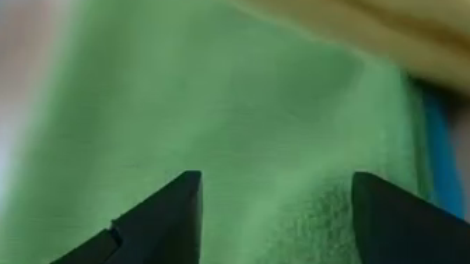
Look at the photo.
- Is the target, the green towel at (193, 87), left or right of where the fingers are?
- Left, judging by the image.
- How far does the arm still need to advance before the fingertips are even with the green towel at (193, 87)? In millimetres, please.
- It's 81 mm.
